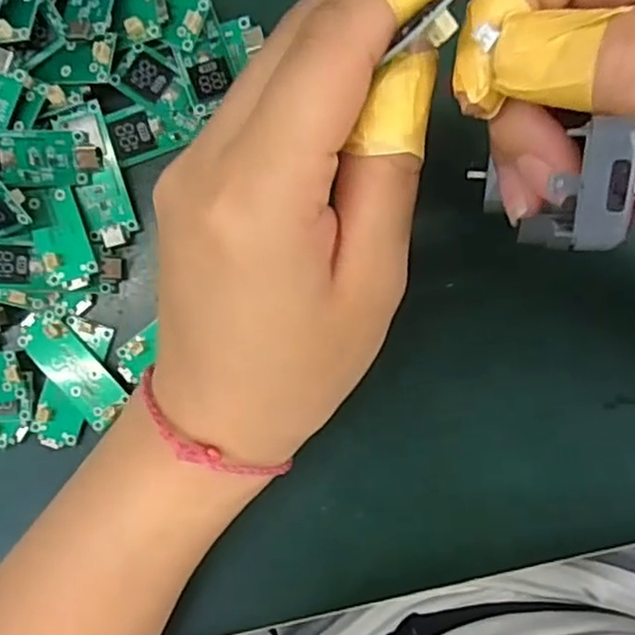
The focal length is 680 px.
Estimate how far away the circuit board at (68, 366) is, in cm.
26.0
